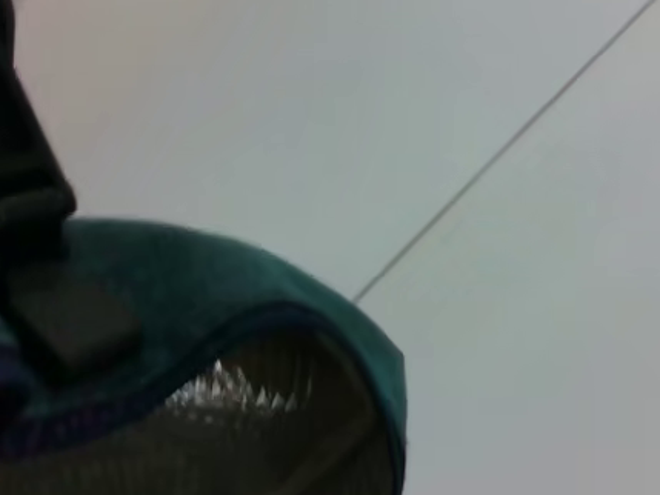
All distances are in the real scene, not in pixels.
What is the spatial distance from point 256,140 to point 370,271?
0.150 m

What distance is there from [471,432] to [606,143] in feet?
0.528

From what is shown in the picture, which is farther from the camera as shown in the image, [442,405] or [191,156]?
[191,156]

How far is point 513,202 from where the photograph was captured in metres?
0.486

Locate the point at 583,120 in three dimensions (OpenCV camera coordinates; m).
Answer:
(0.132, -0.066, 0.480)

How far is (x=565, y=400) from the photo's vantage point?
42.8cm

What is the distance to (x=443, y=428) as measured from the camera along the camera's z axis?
1.506 ft

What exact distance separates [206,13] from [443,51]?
227 millimetres

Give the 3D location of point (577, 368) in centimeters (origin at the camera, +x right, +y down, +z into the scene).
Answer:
(11.6, 5.7, 43.0)

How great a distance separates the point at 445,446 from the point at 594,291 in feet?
0.346

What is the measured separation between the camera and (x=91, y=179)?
710 millimetres

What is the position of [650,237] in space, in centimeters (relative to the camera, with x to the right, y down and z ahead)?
(15.1, -0.5, 43.3)

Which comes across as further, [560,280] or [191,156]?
[191,156]

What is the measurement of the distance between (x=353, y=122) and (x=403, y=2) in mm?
86

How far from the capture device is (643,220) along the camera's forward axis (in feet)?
1.439

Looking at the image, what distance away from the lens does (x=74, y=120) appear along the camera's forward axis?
75.8 cm

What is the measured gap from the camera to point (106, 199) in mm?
688

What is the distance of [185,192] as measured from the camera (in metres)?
0.644

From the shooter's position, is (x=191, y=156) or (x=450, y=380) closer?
(x=450, y=380)

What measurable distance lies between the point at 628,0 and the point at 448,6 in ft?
0.381

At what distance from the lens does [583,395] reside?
0.423m
